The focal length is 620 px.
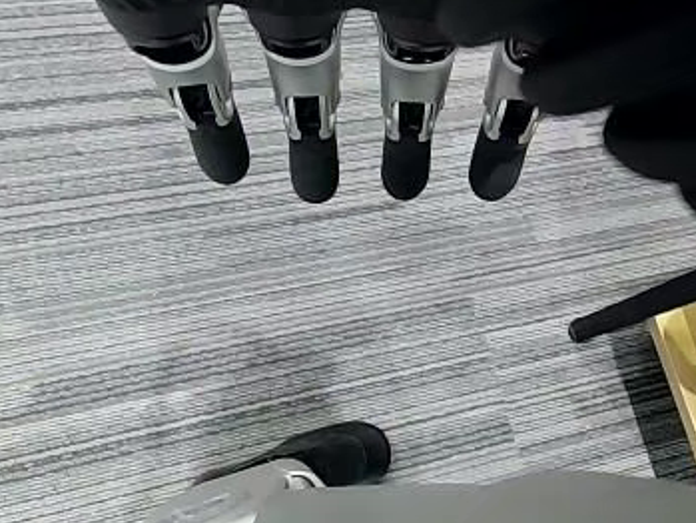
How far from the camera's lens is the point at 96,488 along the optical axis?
499 mm

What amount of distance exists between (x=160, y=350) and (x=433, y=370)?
0.25 m

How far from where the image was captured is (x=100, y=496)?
1.631 ft

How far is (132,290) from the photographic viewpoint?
546 millimetres

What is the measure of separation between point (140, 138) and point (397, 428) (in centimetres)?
35.6

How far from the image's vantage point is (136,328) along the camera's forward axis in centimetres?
53.7

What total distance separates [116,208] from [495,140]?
46.0 cm

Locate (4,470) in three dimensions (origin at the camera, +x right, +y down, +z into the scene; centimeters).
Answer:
(-27.6, 16.8, 49.1)

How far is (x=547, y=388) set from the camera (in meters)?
0.59

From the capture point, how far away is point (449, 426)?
56.0 centimetres

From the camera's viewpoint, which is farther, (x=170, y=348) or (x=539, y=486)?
(x=170, y=348)

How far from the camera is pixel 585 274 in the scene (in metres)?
0.63

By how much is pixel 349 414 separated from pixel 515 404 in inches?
6.20

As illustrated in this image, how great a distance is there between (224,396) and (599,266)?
39.2cm

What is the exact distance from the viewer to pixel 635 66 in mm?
54

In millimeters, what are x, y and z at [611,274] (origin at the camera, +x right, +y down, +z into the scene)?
(266, 14, 634)

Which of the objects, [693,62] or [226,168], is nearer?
[693,62]

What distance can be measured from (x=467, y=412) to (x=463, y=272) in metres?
0.14

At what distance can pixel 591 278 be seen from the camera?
2.064ft

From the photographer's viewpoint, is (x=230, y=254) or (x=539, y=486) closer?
(x=539, y=486)

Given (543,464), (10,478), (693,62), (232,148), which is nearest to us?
(693,62)

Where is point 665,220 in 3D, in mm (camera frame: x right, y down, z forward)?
(333, -42, 664)

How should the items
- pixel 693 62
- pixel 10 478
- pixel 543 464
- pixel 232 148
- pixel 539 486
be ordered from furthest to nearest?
pixel 543 464
pixel 10 478
pixel 232 148
pixel 539 486
pixel 693 62
